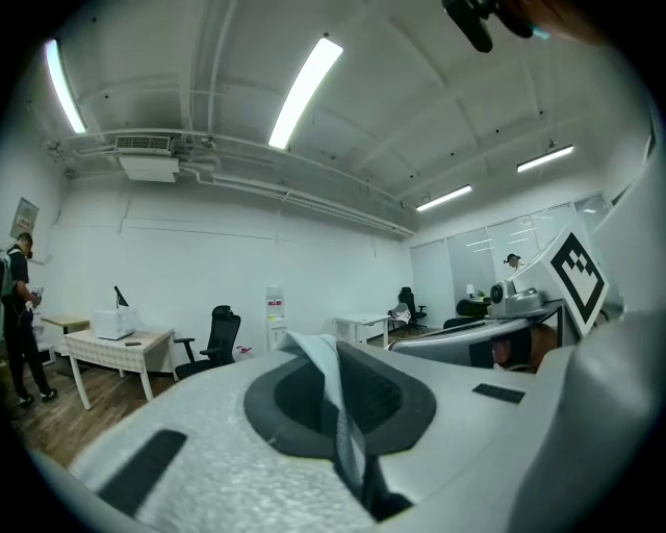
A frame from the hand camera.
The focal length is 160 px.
| the surface at (x=440, y=179) vs the surface at (x=373, y=125) closest | The surface at (x=373, y=125). |
| the surface at (x=389, y=273) / the surface at (x=373, y=125) distance | 11.1 feet. |
| the surface at (x=309, y=318) z distance from camera | 8.7 feet. |
| range to the surface at (x=307, y=319) | 8.6 feet. |
| estimated 3D distance, the surface at (x=392, y=159) to the surface at (x=236, y=222) | 10.6 feet. |
| lens-to-surface at (x=389, y=273) distance | 13.5 feet. |
| camera range to the surface at (x=392, y=159) | 9.2 feet. |
| the surface at (x=236, y=222) distance to camera | 7.5 feet. |
